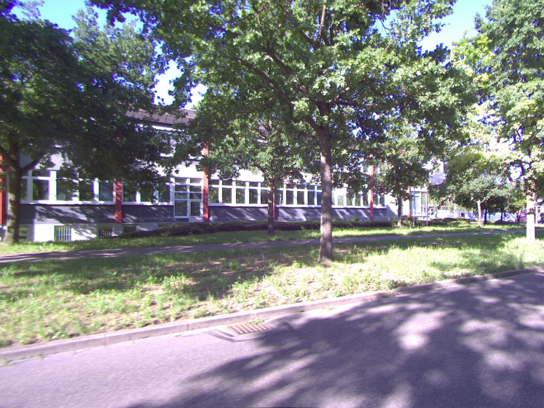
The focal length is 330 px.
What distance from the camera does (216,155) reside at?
18104mm

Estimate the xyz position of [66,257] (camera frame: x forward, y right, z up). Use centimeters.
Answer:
(945, -565, -143)

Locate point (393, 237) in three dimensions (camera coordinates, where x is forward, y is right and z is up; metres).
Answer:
(16.52, 6.11, -1.62)

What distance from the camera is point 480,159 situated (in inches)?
585

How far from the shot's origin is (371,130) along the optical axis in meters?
13.3

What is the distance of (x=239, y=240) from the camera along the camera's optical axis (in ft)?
48.6

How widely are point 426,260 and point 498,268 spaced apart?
1.72 m

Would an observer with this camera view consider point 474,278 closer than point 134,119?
Yes

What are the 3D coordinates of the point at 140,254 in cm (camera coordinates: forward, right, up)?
(1026, -396, -146)

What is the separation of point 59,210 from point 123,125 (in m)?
10.0

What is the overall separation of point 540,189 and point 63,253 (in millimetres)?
20536

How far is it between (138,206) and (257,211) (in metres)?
9.34

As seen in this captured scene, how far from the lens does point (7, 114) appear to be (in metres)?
9.93

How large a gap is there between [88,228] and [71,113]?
40.2ft

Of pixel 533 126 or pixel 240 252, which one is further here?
pixel 533 126

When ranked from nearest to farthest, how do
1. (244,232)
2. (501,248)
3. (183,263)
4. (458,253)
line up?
1. (183,263)
2. (458,253)
3. (501,248)
4. (244,232)

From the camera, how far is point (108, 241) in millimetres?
13431

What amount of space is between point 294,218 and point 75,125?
1600 centimetres

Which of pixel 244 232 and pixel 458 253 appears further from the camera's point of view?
pixel 244 232

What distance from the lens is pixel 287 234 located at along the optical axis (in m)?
17.3

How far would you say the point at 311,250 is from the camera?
11.0 metres

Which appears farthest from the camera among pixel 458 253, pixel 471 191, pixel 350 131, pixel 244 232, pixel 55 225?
pixel 471 191

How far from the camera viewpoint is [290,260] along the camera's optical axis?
8973 mm
